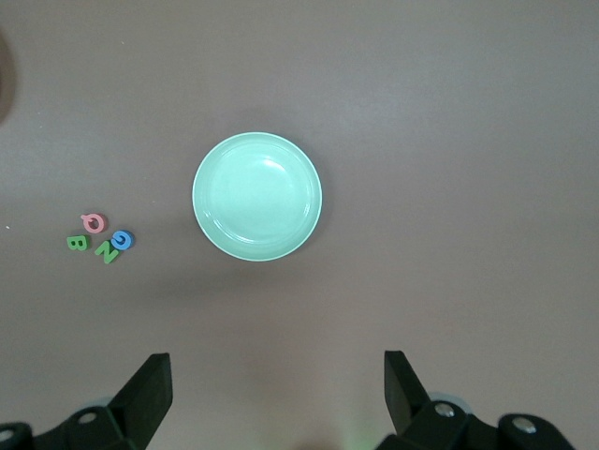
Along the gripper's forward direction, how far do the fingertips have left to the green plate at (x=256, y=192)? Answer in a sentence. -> Along the tool axis, the green plate at (x=256, y=192) sits beyond the tool tip by 42.2 cm.
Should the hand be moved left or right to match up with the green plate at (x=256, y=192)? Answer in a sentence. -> To grasp the green plate at (x=256, y=192), the jaws have to slide left.
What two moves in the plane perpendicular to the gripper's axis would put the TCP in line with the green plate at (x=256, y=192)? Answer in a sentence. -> Aligning the claw with the green plate at (x=256, y=192) in the gripper frame takes 5.6 cm to the left and 6.5 cm up.
